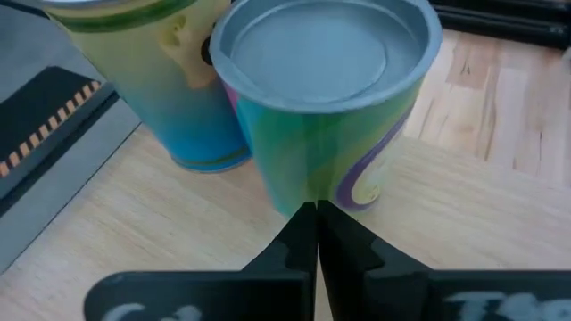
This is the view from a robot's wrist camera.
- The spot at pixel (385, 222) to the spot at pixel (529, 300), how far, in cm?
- About 9.2cm, straight-line.
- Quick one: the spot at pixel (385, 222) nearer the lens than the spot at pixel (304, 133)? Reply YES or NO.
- NO.
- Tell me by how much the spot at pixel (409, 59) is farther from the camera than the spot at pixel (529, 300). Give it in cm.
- The spot at pixel (409, 59) is 4.5cm farther back.
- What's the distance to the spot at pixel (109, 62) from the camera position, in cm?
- The camera is 9.6cm from the spot at pixel (109, 62).
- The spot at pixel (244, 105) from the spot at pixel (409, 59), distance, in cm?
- It's about 4.8cm.
